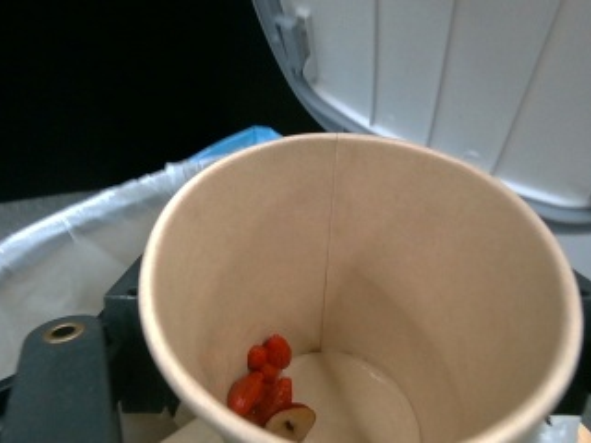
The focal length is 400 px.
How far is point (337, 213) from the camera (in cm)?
11.7
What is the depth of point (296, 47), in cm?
19.7
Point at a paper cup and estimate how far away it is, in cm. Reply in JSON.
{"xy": [353, 275], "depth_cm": 13.2}
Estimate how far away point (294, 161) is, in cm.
10.0
